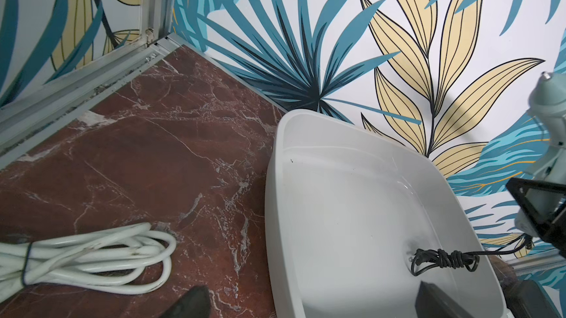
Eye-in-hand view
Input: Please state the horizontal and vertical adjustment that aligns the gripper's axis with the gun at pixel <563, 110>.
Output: 27.7 centimeters right, then 3.3 centimeters up
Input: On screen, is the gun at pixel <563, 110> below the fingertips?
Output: No
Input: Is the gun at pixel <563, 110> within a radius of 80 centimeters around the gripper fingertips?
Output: Yes
